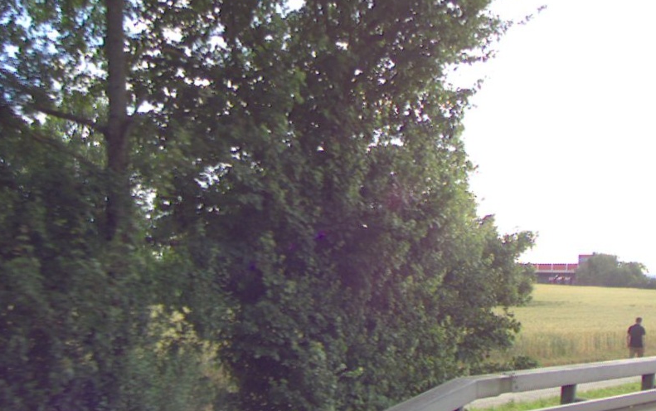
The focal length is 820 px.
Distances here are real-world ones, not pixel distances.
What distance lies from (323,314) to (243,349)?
1.01 meters

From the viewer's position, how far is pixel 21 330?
5482mm

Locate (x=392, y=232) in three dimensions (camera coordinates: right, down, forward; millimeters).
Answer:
(619, 269, 8441)

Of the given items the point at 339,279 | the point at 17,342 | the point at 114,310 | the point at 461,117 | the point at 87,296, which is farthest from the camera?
the point at 461,117

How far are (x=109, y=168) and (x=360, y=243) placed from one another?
3168 mm

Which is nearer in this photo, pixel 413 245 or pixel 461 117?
pixel 413 245

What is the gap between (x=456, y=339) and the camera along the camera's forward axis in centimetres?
1026

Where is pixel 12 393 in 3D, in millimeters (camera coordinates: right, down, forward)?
(-2299, 1319, 5685)

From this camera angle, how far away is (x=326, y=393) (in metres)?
8.63

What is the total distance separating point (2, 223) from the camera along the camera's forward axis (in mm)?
6049

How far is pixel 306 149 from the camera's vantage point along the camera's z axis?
876 cm

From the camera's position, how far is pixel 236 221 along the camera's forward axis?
8055 millimetres

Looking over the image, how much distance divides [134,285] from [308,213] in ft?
6.44

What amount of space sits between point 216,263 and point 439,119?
4.97 metres

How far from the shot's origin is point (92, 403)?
5.92m

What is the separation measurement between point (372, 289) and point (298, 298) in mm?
989

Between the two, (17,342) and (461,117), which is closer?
(17,342)

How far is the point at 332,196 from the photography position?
8.43 meters

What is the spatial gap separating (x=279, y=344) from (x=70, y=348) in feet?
9.40

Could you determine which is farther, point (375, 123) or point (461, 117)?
point (461, 117)

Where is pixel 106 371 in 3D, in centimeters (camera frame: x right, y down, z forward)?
(-165, 119, 595)

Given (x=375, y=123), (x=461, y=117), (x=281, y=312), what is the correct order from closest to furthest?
(x=281, y=312)
(x=375, y=123)
(x=461, y=117)

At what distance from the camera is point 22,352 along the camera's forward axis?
5.58 m
